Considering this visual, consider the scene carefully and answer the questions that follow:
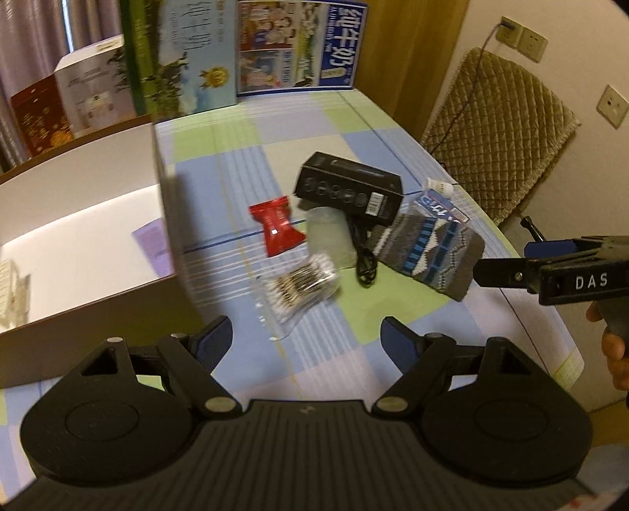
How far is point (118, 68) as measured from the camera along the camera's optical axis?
35.3 centimetres

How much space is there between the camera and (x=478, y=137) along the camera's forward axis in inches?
30.11

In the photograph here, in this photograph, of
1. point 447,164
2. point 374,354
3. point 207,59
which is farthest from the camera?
point 447,164

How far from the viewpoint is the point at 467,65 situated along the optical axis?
0.690 m

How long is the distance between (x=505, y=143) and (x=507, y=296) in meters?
0.610

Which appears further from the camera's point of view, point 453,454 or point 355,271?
point 355,271

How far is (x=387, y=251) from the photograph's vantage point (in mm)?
342

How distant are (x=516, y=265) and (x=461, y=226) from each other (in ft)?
0.653

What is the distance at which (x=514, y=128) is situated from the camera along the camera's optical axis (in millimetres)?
643

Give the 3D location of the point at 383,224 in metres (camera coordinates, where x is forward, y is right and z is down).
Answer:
(0.354, 0.094, -0.030)

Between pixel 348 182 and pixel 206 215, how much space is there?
18.5 centimetres

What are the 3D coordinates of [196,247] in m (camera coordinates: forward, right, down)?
(0.334, -0.133, -0.001)

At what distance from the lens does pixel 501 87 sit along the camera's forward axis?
2.081ft

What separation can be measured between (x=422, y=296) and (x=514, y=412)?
294 mm

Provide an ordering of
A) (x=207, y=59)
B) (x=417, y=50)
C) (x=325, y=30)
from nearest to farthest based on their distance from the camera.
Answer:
1. (x=207, y=59)
2. (x=325, y=30)
3. (x=417, y=50)

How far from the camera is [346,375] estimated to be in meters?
0.265

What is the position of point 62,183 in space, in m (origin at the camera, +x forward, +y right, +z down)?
(0.289, -0.336, -0.090)

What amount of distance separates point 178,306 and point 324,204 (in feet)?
0.707

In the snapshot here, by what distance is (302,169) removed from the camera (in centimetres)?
34.2

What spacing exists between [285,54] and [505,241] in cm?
55.2

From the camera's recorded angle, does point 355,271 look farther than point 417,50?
No

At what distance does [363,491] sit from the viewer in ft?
0.118

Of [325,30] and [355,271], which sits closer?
[355,271]
